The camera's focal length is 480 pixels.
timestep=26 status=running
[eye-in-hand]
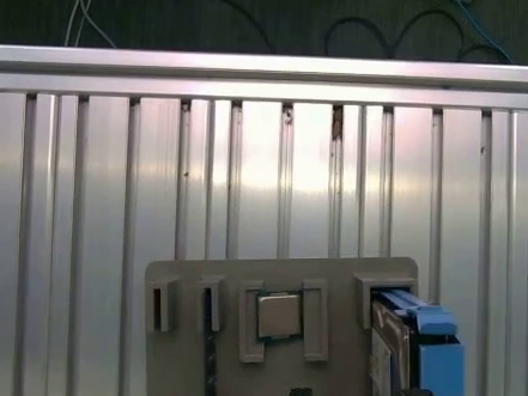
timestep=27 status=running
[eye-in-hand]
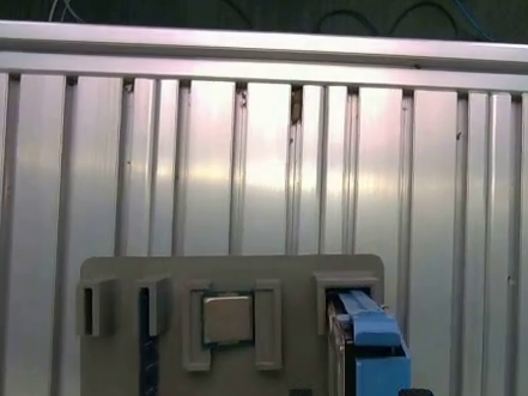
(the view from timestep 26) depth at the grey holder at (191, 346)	35.8 centimetres
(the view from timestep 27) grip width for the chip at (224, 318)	3.2 centimetres
